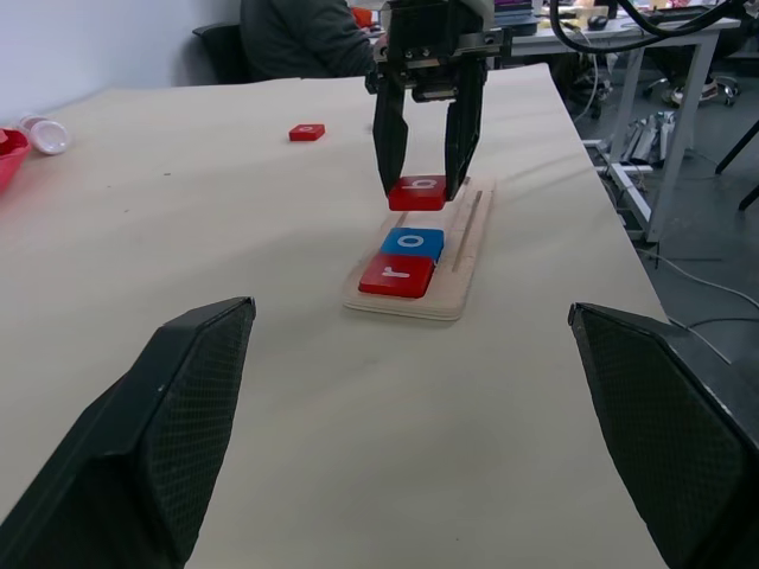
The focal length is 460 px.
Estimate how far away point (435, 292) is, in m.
0.237
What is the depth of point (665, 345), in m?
0.071
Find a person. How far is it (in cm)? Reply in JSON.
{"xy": [301, 36], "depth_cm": 91.1}
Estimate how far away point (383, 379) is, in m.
0.196
